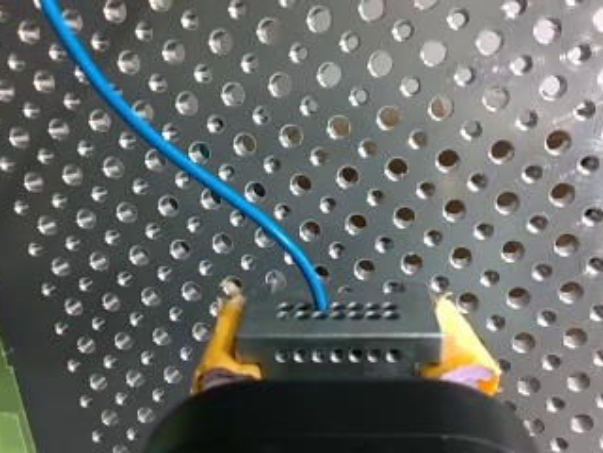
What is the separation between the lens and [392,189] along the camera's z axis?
227mm

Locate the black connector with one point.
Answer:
(338, 327)

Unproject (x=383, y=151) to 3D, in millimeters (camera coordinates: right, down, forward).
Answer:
(32, -29, 224)

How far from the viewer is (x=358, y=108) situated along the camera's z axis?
0.727ft

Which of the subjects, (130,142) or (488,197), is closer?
(488,197)

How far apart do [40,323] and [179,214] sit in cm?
9.5

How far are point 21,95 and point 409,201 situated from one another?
0.170 m

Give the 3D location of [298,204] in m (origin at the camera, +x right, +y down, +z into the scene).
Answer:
(-0.001, -0.009, 0.237)

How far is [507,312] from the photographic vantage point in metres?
0.230

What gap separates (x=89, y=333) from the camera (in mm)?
276

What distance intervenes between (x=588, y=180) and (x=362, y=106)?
90 mm

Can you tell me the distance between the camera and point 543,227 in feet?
0.720

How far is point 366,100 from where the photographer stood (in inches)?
8.70

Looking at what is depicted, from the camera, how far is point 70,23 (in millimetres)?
237

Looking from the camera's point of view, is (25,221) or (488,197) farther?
(25,221)

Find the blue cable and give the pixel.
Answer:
(200, 174)

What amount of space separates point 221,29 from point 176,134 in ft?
0.155

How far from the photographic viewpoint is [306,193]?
0.236 meters

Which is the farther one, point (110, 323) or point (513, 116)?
point (110, 323)
